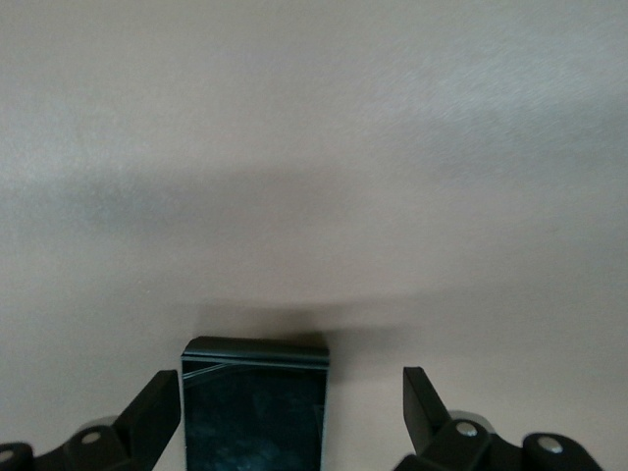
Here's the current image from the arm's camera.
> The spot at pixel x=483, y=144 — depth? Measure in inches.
roughly 6.6 inches
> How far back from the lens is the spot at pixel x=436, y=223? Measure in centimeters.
roughly 17.5 centimeters
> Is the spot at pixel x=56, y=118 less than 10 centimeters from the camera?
no
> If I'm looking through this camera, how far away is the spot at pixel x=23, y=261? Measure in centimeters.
roughly 18.5 centimeters
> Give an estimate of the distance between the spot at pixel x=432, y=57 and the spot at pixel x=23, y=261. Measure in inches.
roughly 8.4 inches
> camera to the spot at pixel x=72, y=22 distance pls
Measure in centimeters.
roughly 16.0 centimeters
